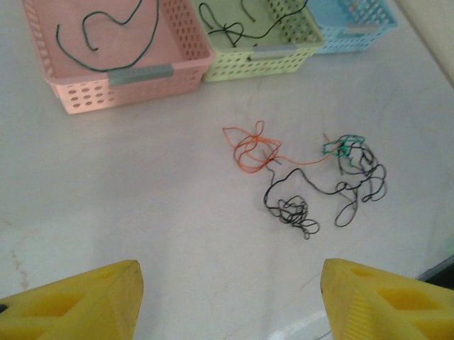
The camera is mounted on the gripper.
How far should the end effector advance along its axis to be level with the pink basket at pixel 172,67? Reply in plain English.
About 11.9 in along the axis.

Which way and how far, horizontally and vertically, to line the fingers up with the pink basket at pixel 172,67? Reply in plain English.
Move the gripper 2.9 in left and 1.4 in up.

